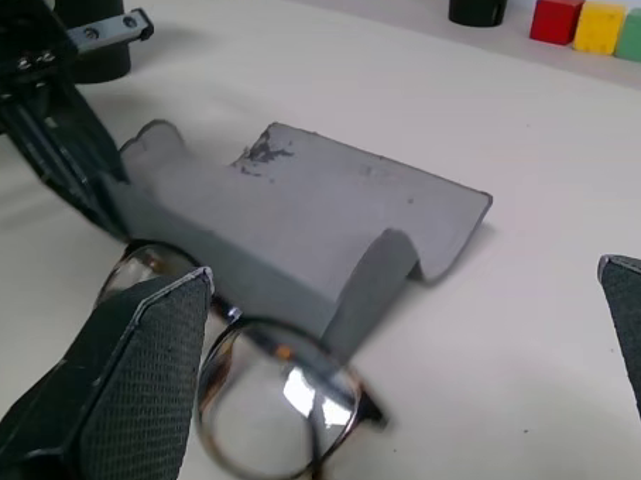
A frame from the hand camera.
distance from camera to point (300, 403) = 0.190 m.
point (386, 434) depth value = 0.178 m.
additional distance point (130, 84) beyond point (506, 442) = 0.268 m.
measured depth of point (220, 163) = 0.340 m.
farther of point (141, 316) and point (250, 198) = Point (250, 198).
